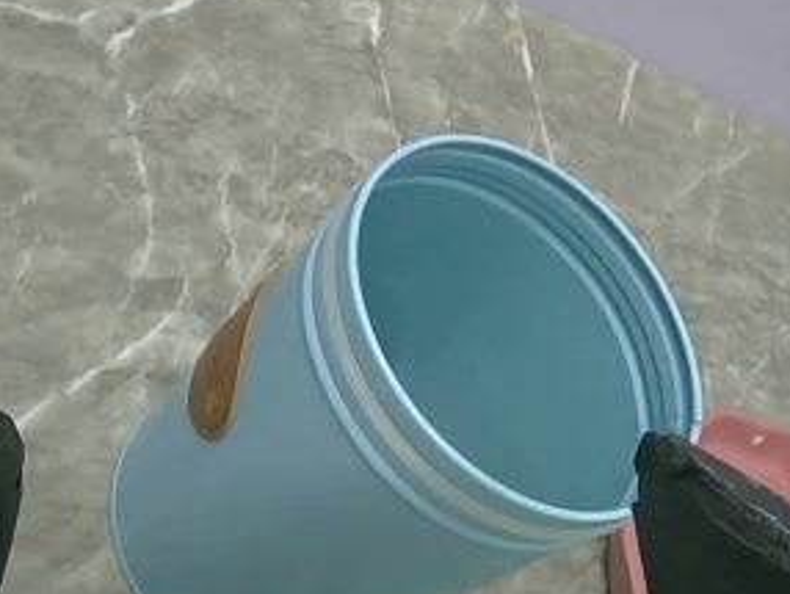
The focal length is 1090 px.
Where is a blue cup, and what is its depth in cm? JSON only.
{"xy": [415, 418], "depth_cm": 22.8}
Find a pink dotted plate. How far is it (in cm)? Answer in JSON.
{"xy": [766, 451], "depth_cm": 51.5}
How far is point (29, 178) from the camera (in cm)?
39.0
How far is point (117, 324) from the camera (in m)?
0.38
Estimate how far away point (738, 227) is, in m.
0.63
